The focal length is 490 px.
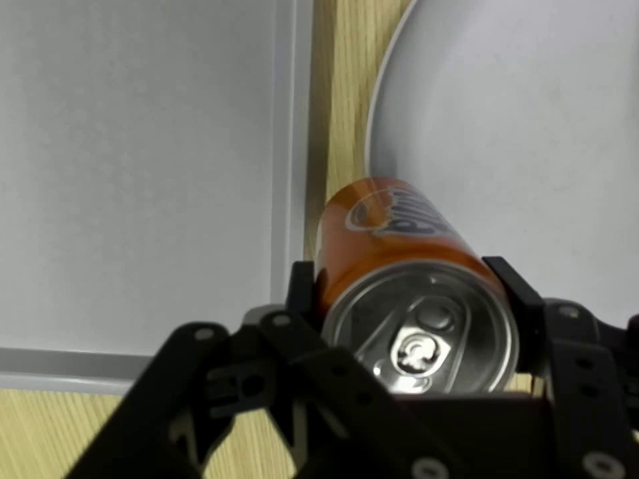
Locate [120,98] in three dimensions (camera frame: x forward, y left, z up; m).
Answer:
(0.257, 0.106, 0.076)

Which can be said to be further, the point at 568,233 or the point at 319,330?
the point at 568,233

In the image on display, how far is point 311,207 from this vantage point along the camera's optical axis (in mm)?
278

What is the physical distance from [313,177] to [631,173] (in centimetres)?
17.1

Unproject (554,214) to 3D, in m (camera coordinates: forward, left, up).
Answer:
(0.273, -0.130, 0.014)

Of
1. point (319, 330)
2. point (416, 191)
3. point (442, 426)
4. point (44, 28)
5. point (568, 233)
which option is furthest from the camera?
point (568, 233)

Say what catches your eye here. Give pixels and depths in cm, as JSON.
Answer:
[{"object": "grey tray", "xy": [111, 166], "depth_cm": 27.0}, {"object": "round light-grey plate", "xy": [544, 172], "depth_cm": 26.5}]

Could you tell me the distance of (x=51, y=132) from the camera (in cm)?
26.4

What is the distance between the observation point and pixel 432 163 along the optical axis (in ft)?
0.867

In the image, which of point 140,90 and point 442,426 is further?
point 140,90

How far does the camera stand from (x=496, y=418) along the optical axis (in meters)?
0.089

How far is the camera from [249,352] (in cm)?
11.6

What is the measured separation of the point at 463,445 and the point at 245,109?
0.697 ft

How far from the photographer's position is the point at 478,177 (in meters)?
0.267

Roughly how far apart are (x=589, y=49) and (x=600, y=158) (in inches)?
2.23

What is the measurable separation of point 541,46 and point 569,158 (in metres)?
0.060

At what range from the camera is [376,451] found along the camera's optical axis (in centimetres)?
7.3

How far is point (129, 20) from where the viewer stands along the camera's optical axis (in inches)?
9.59
